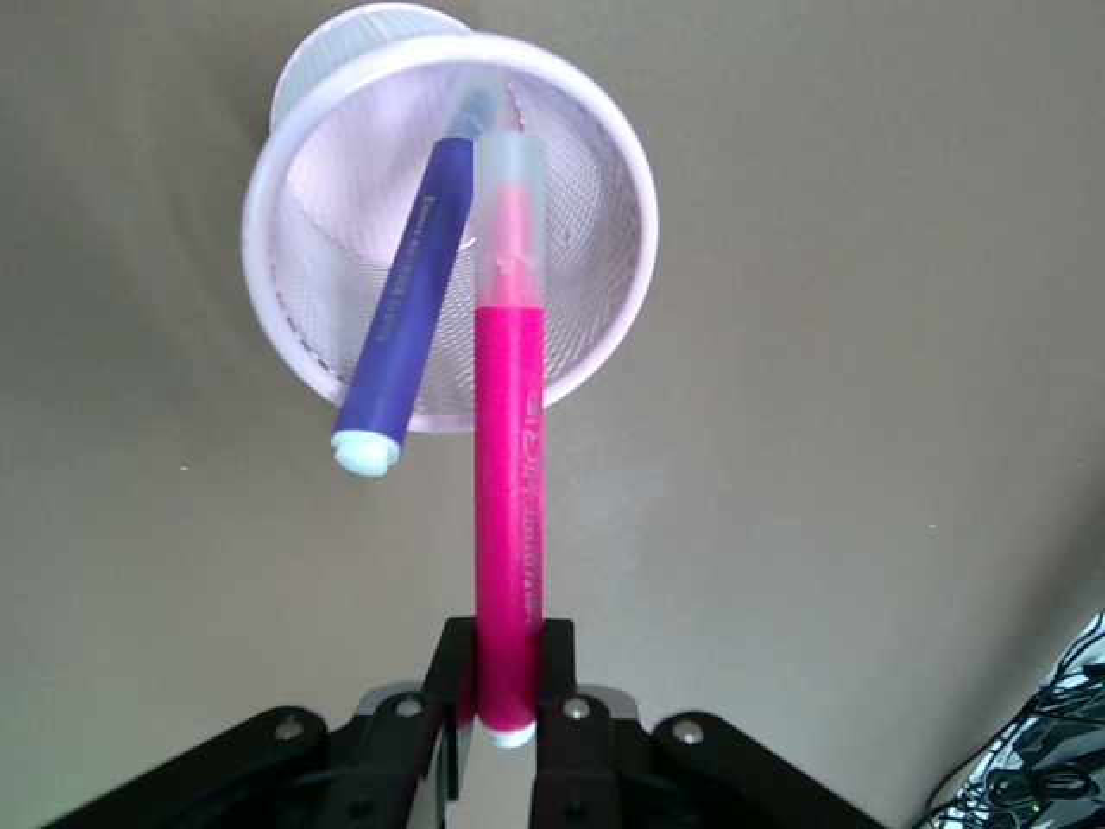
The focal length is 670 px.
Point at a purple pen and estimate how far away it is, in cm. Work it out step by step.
Location: (408, 329)
Opposite edges: (389, 271), (445, 288)
Apparent size = √((445 - 389)² + (288 - 271)²) = 59 px
True size ≈ 1.4 cm
Depth = focal length · true size / apparent size = 670 · 1.4 / 59 = 15.9 cm
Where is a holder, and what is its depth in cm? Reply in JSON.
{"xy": [605, 294], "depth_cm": 17.5}
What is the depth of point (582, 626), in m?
0.412
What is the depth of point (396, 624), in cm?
35.5
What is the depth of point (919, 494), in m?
0.452
